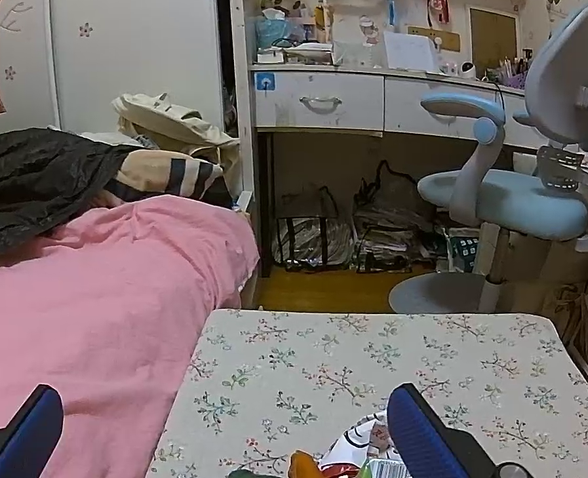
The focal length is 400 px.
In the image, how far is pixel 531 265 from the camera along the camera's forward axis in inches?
41.48

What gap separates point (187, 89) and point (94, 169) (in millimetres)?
539

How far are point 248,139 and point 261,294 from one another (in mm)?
567

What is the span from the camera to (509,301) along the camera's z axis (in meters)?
1.037

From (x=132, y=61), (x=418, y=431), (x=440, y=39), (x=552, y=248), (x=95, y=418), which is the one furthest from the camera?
(x=440, y=39)

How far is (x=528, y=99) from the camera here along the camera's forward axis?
625mm

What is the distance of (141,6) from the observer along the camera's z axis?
3.484ft

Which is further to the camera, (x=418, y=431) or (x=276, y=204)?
(x=276, y=204)

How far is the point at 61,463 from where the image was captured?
9.43 inches

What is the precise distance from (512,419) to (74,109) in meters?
1.408

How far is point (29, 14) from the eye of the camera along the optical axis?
1.016m

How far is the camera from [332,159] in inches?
69.63

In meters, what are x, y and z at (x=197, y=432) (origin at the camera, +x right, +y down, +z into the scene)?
(-0.086, 0.181, 0.341)

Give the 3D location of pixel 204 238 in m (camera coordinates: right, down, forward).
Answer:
(-0.154, -0.002, 0.685)

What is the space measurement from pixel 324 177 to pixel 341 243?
347mm

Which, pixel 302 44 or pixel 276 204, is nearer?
pixel 302 44

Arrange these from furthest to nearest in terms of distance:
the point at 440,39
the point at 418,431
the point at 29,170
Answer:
1. the point at 440,39
2. the point at 29,170
3. the point at 418,431

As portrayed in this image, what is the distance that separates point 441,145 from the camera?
1.727m

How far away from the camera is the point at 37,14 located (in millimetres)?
1019

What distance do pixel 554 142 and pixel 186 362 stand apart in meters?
0.757

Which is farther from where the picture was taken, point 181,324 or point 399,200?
point 399,200

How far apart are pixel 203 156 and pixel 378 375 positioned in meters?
0.830

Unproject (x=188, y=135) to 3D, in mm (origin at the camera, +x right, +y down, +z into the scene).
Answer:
(-272, -279, 1025)
